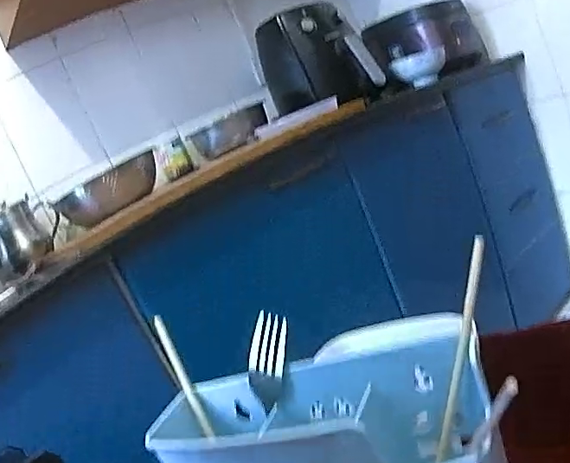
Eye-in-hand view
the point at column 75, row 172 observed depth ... 122 centimeters.
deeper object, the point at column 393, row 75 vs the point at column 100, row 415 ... The point at column 393, row 75.
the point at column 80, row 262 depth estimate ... 70 centimeters.
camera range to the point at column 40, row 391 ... 66 centimeters.
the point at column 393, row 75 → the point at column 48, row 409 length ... 106 centimeters.
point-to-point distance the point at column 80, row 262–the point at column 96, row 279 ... 4 centimeters.
